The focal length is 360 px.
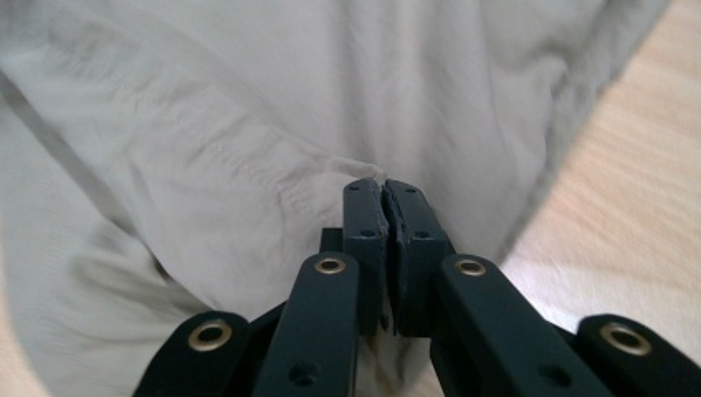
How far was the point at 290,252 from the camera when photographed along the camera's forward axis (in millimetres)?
109

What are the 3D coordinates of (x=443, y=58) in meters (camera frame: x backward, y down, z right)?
(-0.160, -0.062, 0.042)

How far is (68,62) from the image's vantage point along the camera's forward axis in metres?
0.17

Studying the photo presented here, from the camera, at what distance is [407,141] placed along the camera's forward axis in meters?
0.14

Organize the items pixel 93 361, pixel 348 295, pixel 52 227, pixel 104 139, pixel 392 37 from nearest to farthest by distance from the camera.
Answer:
pixel 348 295 → pixel 93 361 → pixel 52 227 → pixel 104 139 → pixel 392 37

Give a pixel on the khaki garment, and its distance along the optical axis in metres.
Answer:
(247, 106), 0.153 metres

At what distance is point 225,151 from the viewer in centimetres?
13.5

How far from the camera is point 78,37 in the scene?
17.2 centimetres

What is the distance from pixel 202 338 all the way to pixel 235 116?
4.28 inches

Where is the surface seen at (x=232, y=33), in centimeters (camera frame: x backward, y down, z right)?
(-17.7, -8.1, -5.8)

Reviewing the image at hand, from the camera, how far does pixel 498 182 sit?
12.1 cm

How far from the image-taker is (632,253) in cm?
12.2

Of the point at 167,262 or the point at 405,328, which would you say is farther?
the point at 167,262

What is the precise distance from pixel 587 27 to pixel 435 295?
171mm

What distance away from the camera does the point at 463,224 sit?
0.371 ft

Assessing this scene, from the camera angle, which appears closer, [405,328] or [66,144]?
[405,328]

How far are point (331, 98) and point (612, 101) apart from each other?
0.397ft

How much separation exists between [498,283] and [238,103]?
12.9cm
